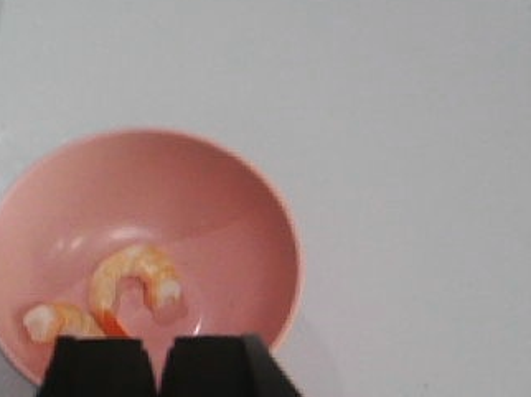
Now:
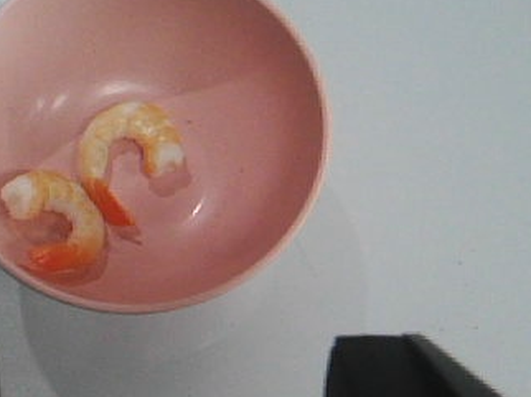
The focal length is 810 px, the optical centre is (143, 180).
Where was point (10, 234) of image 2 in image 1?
[32, 354]
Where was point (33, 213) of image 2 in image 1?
[50, 339]
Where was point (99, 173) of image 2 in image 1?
[108, 305]
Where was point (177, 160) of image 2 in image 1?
[175, 295]
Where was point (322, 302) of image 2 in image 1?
out of view
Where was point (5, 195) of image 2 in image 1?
[28, 321]
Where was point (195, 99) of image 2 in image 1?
[190, 245]
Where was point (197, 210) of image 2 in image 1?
hidden
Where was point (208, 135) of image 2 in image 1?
[201, 275]
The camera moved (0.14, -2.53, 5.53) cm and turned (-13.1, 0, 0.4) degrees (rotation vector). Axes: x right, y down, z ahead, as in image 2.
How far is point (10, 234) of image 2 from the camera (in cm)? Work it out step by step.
In image 1: (32, 354)
Lens distortion: small
With the camera's turn undone = (32, 354) rotated by (13.1, 0, -0.4) degrees = (35, 167)
Parallax in y = 167 - 234 = -67 px
Pixels from centre = 167 - 180 = -13 px
Depth = (focal length * move down - pixels from centre * move ahead) / parallax = (810 * (-2.53) - (-13) * 5.53) / (-67) = (-2049.3 - (-71.89)) / (-67) = -1977.41 / (-67) = 29.5 cm
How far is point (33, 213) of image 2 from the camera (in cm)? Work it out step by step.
In image 1: (50, 339)
Lens distortion: small
With the camera's turn undone = (50, 339) rotated by (13.1, 0, -0.4) degrees = (52, 152)
Parallax in y = 152 - 213 = -61 px
Pixels from centre = 152 - 180 = -28 px
Depth = (focal length * move down - pixels from centre * move ahead) / parallax = (810 * (-2.53) - (-28) * 5.53) / (-61) = (-2049.3 - (-154.84)) / (-61) = -1894.46 / (-61) = 31.1 cm
